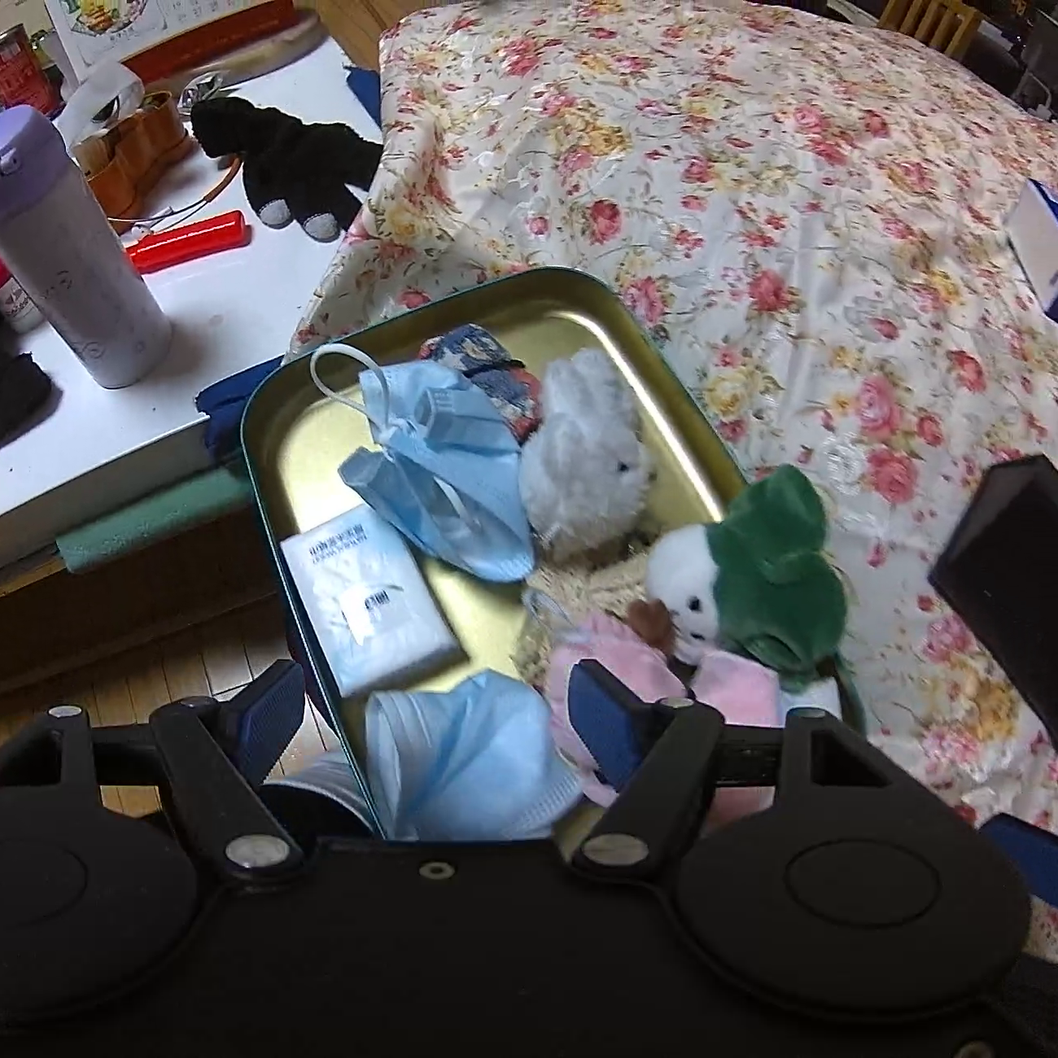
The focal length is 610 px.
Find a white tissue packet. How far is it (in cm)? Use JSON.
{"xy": [372, 607], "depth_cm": 24.0}
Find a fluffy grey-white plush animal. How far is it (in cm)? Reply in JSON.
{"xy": [585, 452], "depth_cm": 20.9}
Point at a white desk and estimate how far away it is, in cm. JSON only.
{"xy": [239, 276], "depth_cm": 36.2}
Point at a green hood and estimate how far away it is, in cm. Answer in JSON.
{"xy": [750, 561], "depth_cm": 19.3}
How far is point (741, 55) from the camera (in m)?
0.31
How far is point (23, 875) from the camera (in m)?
0.05
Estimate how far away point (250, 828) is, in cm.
6.3
